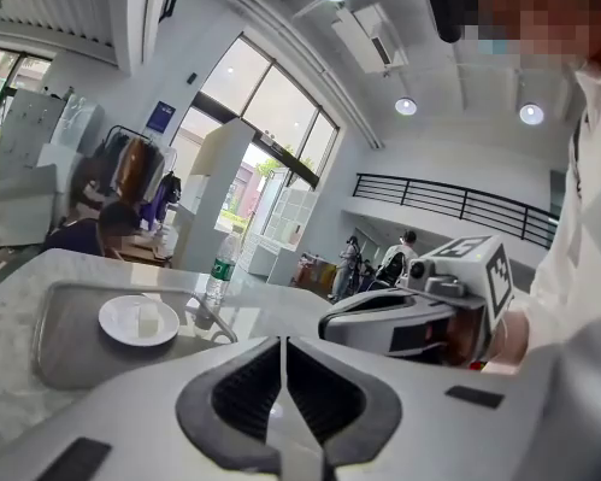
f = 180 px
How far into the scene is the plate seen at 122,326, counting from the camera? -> Looks like 0.22 m.
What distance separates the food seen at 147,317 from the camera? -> I'd say 0.28 m.
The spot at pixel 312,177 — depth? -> Looks like 4.81 m.
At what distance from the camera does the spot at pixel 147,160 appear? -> Its depth is about 1.87 m.
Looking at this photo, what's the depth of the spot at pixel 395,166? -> 4.95 m.
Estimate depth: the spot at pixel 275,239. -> Estimated at 3.73 m.
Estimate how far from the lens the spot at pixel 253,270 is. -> Depth: 3.35 m.
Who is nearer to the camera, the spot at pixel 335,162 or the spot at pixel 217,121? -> Looks like the spot at pixel 217,121.
